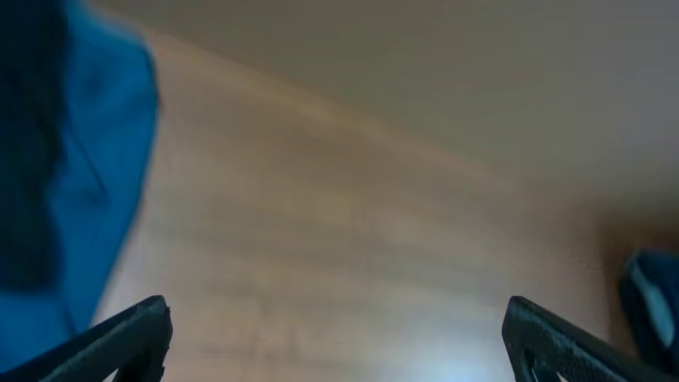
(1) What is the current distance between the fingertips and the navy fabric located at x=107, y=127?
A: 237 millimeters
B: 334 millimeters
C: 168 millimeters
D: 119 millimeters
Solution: B: 334 millimeters
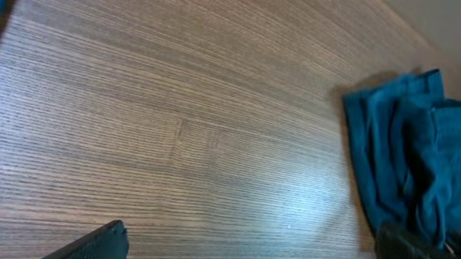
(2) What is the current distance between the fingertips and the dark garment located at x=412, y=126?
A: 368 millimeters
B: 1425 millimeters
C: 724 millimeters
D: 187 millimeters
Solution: A: 368 millimeters
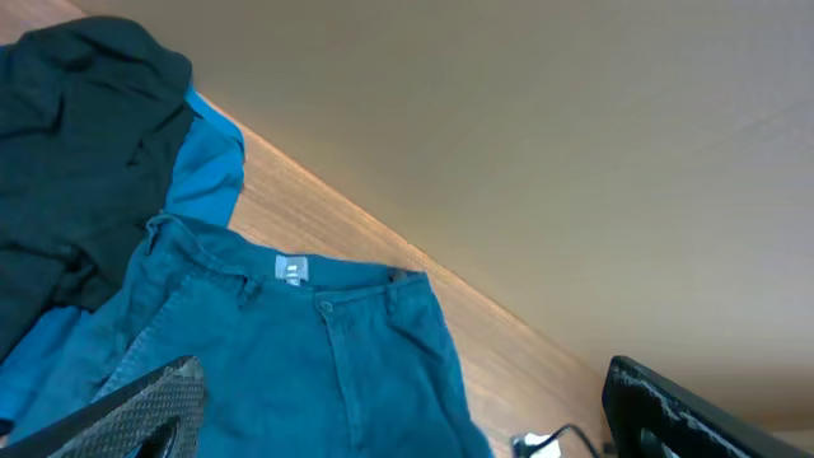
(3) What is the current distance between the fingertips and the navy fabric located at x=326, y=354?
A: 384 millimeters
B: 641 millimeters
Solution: A: 384 millimeters
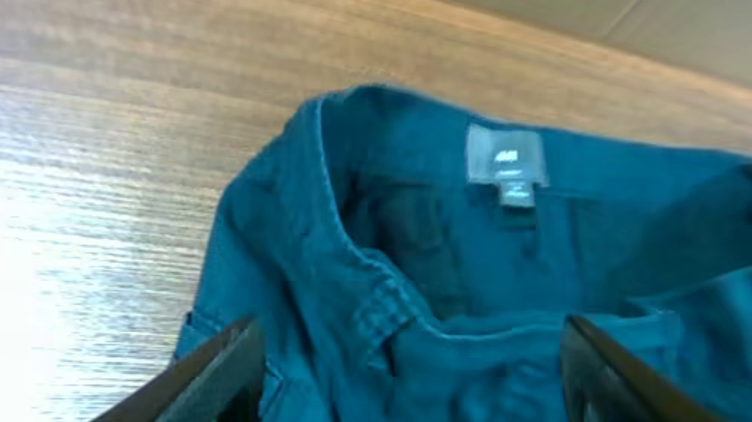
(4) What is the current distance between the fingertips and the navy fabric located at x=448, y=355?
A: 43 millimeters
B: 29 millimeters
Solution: A: 43 millimeters
